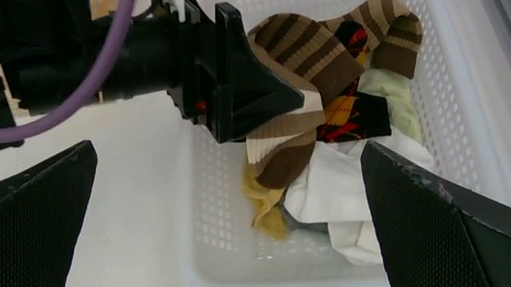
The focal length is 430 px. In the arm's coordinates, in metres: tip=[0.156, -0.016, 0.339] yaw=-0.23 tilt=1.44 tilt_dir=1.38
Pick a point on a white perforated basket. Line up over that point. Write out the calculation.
White perforated basket: at (231, 262)
Going straight down, the gripper lands at: (310, 275)
Gap right in the picture ~ -0.076 m
Gap up in the picture ~ 0.018 m
Picture right, in the arm's axes = (cos(yaw), sin(yaw)) = (cos(-0.23), sin(-0.23)) = (0.974, -0.228)
Picture up, in the arm's axes = (-sin(yaw), cos(yaw)) = (0.228, 0.974)
Move = gap right * picture right + gap up * picture up = -0.076 * (0.974, -0.228) + 0.018 * (0.228, 0.974) = (-0.070, 0.035) m
Target = tip + move = (0.156, -0.016) + (-0.070, 0.035) = (0.086, 0.019) m
Length of the move = sqrt((-0.070)**2 + 0.035**2) = 0.078 m
Lined up already (within 0.02 m)? 0.078 >= 0.02, so no
